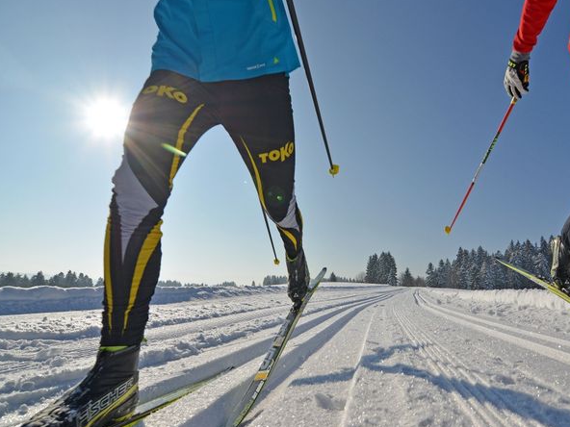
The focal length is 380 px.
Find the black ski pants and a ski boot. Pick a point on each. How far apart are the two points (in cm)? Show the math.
Black ski pants: at (161, 163), depth ≈ 100.6 cm
Ski boot: at (86, 403), depth ≈ 77.2 cm
Gap across the image ≈ 51.9 cm
Depth gap = 100.6 - 77.2 = 23.4 cm
Straight-line distance = √(gap across the image² + depth gap²) = √(51.9² + 23.4²) = 56.9 cm
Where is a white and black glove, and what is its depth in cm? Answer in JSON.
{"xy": [517, 75], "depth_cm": 148.0}
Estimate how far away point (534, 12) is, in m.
1.337
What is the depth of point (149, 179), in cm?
98.2
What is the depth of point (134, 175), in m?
0.966
